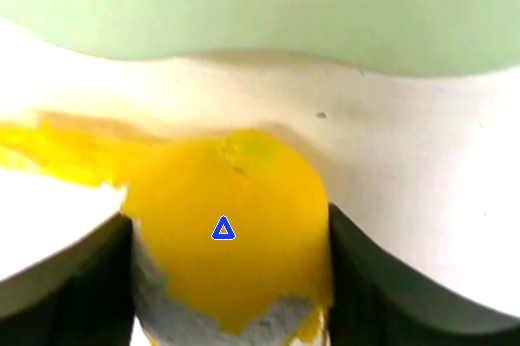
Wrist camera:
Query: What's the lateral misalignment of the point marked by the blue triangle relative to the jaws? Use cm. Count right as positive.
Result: -0.1
